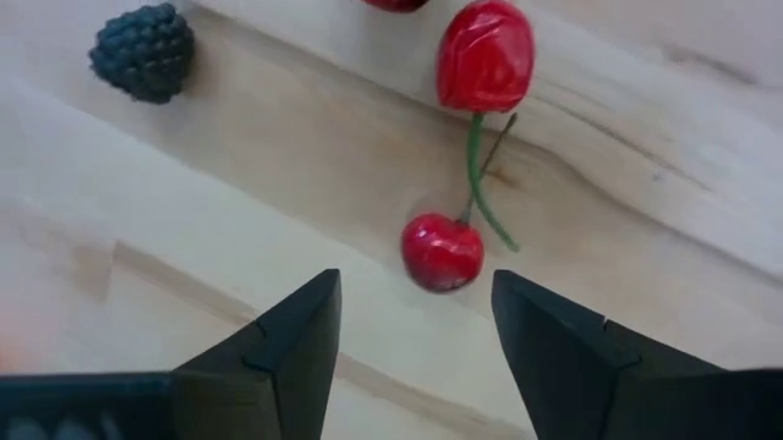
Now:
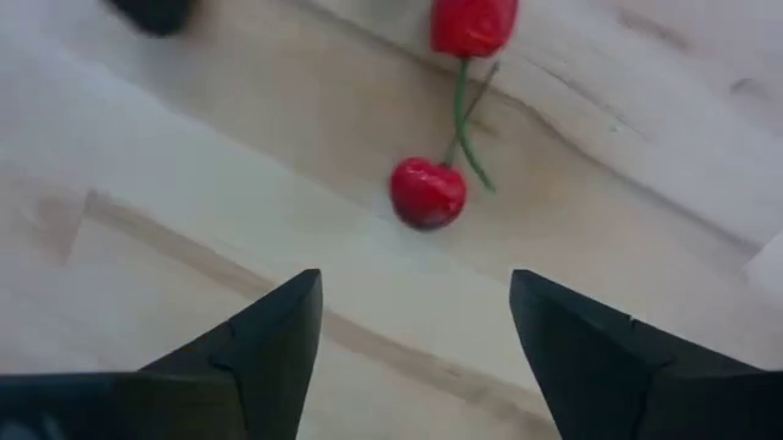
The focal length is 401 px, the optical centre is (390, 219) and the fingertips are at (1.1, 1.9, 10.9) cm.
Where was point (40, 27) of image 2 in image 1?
[41, 86]
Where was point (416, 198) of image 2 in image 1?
[428, 260]
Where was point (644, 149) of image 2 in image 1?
[697, 199]
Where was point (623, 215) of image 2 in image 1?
[670, 271]
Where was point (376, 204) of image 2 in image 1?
[390, 261]
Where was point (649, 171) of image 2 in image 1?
[702, 223]
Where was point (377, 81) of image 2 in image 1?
[386, 135]
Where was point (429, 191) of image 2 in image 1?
[441, 253]
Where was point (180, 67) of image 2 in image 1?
[187, 126]
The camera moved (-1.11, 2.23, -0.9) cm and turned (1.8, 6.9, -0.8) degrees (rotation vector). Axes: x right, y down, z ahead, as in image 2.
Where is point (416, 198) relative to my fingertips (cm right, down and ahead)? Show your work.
In image 1: (428, 260)
Lens distortion: small
With the camera's turn undone = (428, 260) rotated by (-1.8, -6.9, 0.8) degrees = (379, 273)
Shift in y = 273 - 198 = 75 px
Pixels from centre = 273 - 219 = 54 px
Depth = (focal length * move down - pixels from centre * move ahead) / shift = (401 * 2.23 - 54 * (-0.9)) / 75 = (894.23 - (-48.6)) / 75 = 942.83 / 75 = 12.6 cm
Right of the camera = (x - centre x) * depth / focal length = (416 - 390) * 12.6 / 401 = 0.8 cm
Down from the camera = (y - centre y) * depth / focal length = (198 - 219) * 12.6 / 401 = -0.7 cm
From the fingertips = (right, down, depth) - fingertips = (0.8, -0.7, 12.6) - (1.1, 1.9, 10.9) = (-0.3, -2.6, 1.7) cm
Would the fingertips close on that exact spot? no
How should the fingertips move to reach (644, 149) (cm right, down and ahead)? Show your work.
In image 1: (697, 199)
Lens distortion: small
With the camera's turn undone = (697, 199) rotated by (-1.8, -6.9, 0.8) degrees = (626, 216)
Shift in y = 216 - 149 = 67 px
Pixels from centre = 216 - 219 = -3 px
Depth = (focal length * move down - pixels from centre * move ahead) / shift = (401 * 2.23 - (-3) * (-0.9)) / 67 = (894.23 - 2.7) / 67 = 891.53 / 67 = 13.3 cm
Right of the camera = (x - centre x) * depth / focal length = (644 - 390) * 13.3 / 401 = 8.4 cm
Down from the camera = (y - centre y) * depth / focal length = (149 - 219) * 13.3 / 401 = -2.3 cm
From the fingertips = (right, down, depth) - fingertips = (8.4, -2.3, 13.3) - (1.1, 1.9, 10.9) = (7.3, -4.2, 2.4) cm
Would the fingertips close on that exact spot? no
